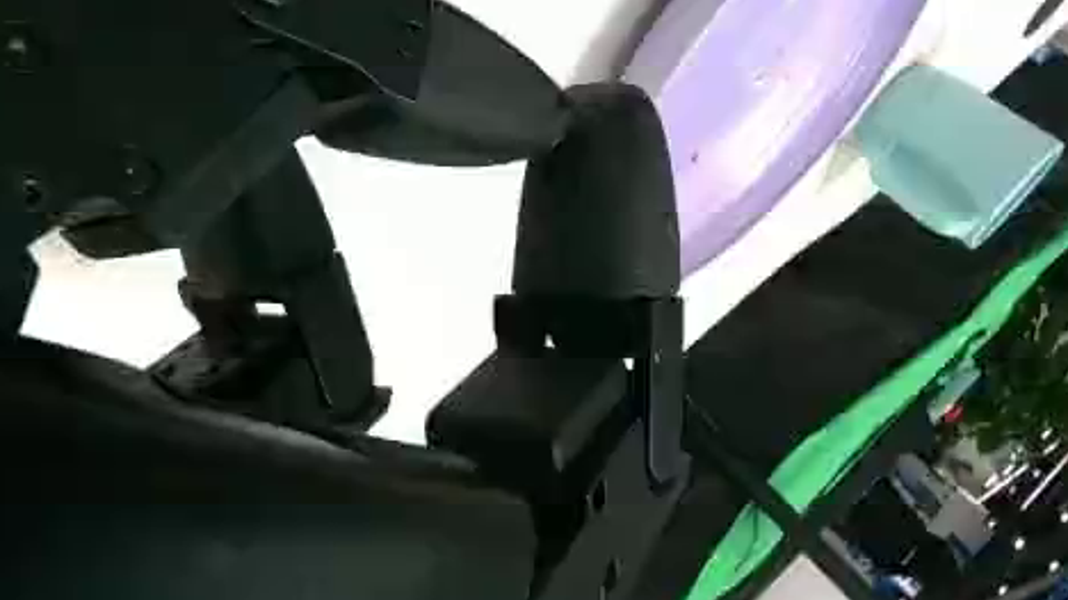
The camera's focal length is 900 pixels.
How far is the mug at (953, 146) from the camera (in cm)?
51.4
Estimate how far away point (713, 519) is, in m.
0.90
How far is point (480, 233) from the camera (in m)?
0.30
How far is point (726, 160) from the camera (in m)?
0.41
